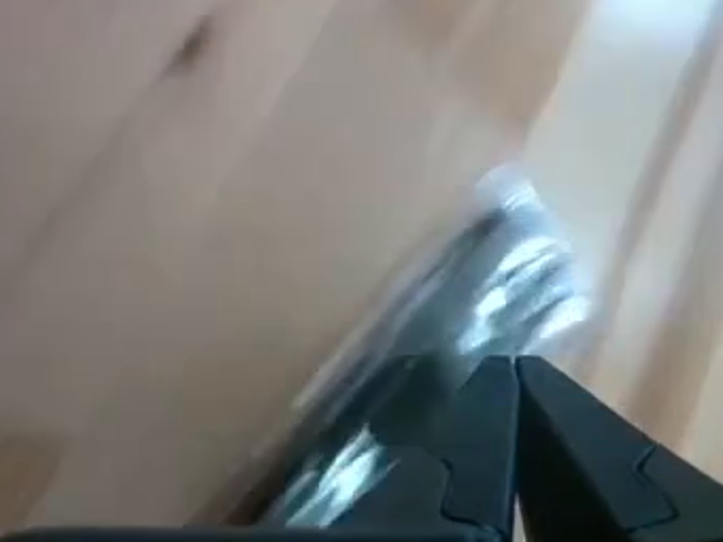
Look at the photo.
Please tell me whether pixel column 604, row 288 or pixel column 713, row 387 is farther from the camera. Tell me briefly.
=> Pixel column 713, row 387, it's more distant.
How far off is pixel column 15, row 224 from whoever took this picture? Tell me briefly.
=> It's about 8.1 centimeters away.
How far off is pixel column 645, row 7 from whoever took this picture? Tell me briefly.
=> Close to 14.0 centimeters.
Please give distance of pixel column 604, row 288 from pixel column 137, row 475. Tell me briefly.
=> Looks like 9.6 centimeters.
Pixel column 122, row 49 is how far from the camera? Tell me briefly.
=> 8.5 centimeters from the camera.
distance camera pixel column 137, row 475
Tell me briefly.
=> That's 9.1 centimeters.
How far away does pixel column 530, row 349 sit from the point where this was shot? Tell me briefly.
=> The depth is 12.9 centimeters.
